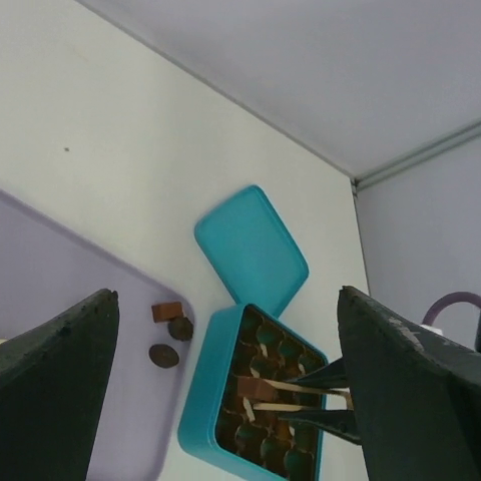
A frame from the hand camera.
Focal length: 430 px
[request] distance gripper fingertips→the lilac tray seen at <20, 268>, in mm? Return JSON.
[reply] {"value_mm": 339}
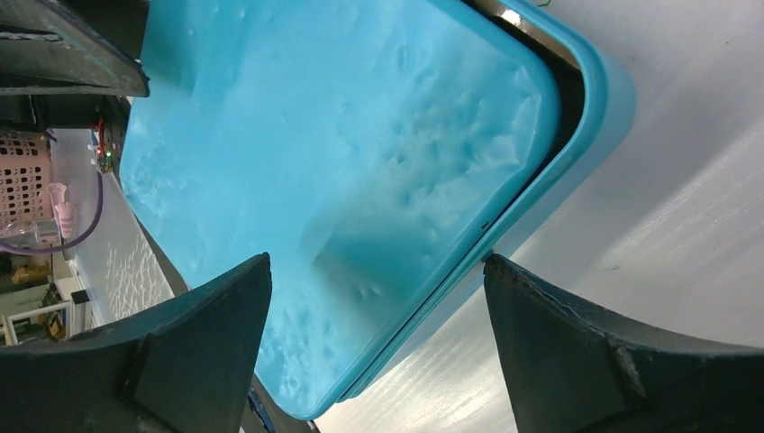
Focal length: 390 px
[request] distance gripper fingertips→the glossy teal plastic box seen at <341, 134>, in mm? Return JSON.
[reply] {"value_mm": 49}
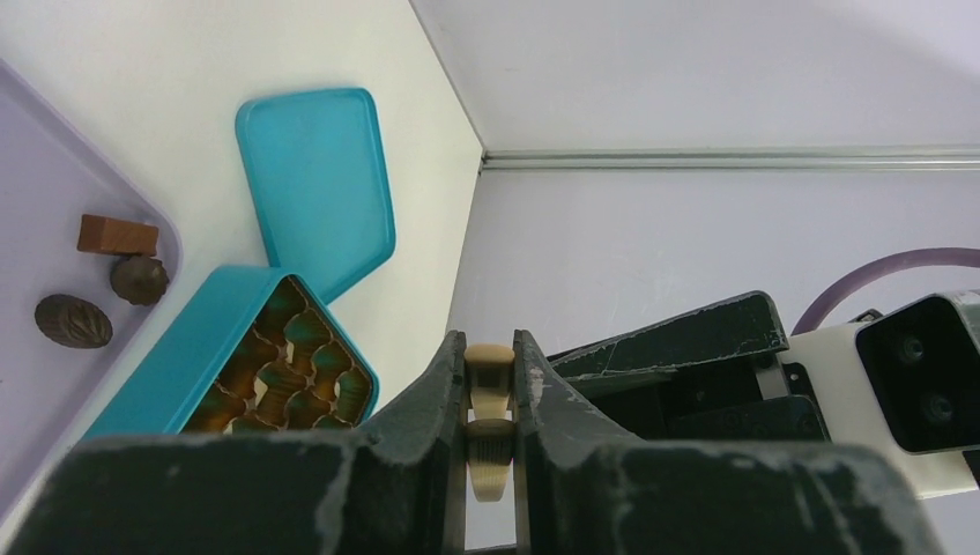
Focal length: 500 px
[request] distance gripper fingertips→the lilac tray seen at <59, 182>, in mm? Return JSON.
[reply] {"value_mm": 265}
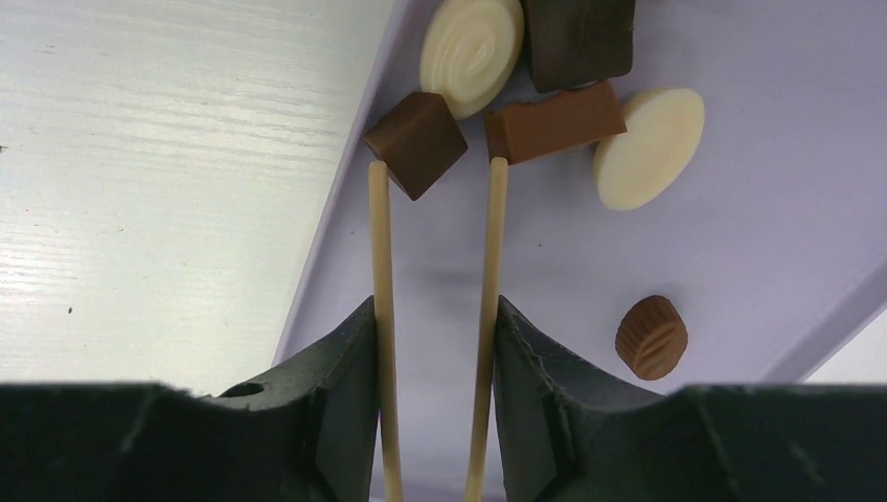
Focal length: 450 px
[request] distance gripper fingertips→the lavender tray seen at <755, 243>, in mm? Return JSON.
[reply] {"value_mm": 128}
